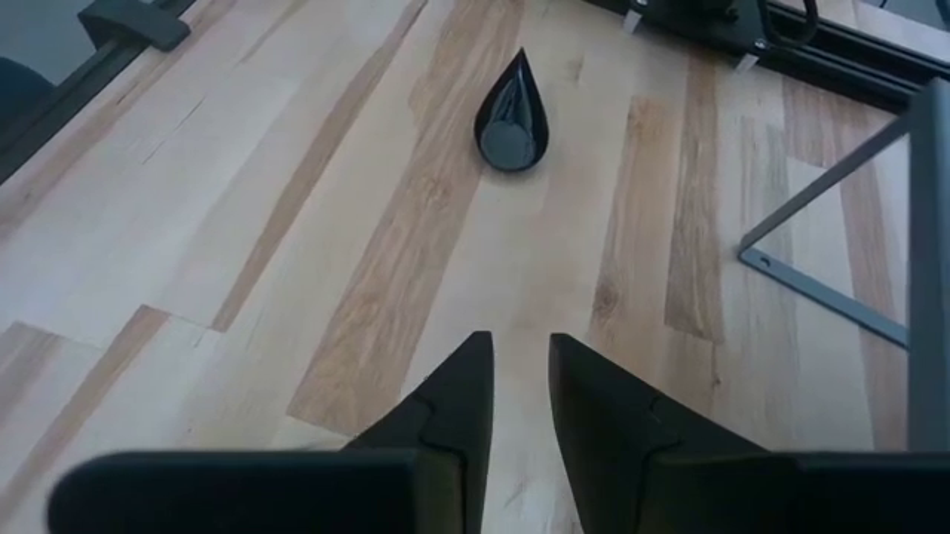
Prompt: Using the camera on the wrist, should the hand be nudged up or down to point right at the glossy black teardrop plate at [509, 119]?
Response: up

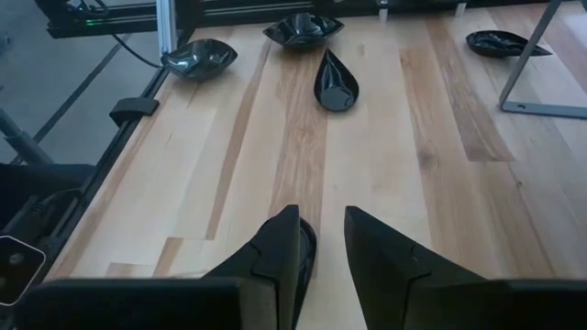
Prompt: Using the camera on the wrist, should the hand be nudged up or down to point right at the black plate at [303, 31]?
Response: up

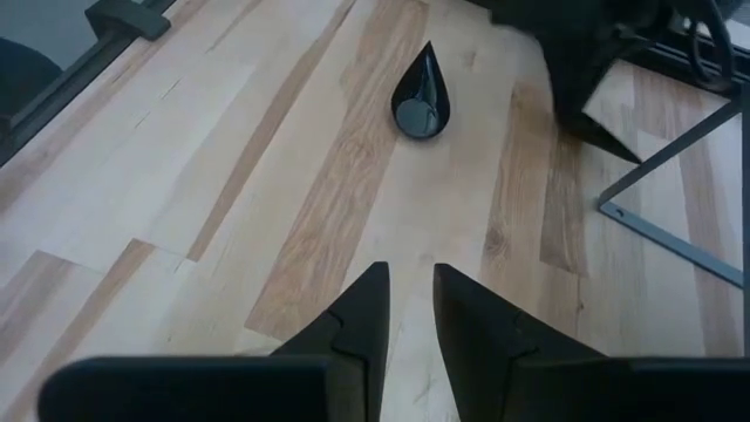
Prompt: Using the camera on the wrist, should the hand be nudged up or down to point right at the glossy black teardrop plate at [420, 104]?
Response: up

